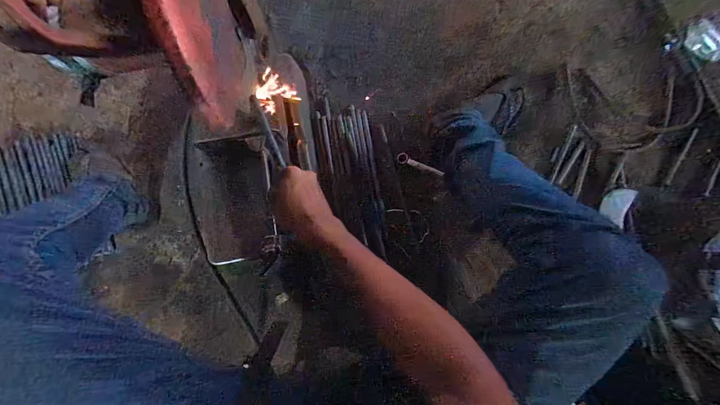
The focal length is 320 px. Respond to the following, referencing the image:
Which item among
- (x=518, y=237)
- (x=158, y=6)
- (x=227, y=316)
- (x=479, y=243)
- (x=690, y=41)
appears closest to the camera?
(x=158, y=6)

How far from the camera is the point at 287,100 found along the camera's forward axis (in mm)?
699

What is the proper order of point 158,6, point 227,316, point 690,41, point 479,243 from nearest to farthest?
point 158,6
point 690,41
point 479,243
point 227,316

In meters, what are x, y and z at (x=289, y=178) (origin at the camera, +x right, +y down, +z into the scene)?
(-0.091, -0.031, 0.418)

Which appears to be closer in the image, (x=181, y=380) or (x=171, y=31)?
(x=171, y=31)

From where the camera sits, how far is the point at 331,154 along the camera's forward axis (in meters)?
0.766

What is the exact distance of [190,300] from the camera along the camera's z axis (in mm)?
747

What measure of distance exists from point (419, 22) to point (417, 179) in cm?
36.5

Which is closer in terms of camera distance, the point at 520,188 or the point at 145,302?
the point at 520,188

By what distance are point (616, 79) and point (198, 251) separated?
855 mm

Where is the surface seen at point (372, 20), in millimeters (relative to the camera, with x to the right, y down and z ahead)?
(29, -436, 771)

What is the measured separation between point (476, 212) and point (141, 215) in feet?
2.500

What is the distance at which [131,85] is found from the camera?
2.653 ft

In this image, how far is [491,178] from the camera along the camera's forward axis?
61.1 cm

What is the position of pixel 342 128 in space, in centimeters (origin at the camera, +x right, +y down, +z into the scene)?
(-4.3, -17.7, 76.8)

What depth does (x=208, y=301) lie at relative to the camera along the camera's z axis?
740 mm

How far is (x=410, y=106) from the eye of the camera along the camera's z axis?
2.488 ft

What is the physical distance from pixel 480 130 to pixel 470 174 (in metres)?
0.094

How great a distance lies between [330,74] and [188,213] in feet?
1.591

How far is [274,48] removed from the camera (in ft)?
2.532

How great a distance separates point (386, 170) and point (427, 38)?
0.319 m

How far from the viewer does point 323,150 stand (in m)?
0.770

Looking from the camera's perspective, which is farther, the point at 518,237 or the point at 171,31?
the point at 518,237
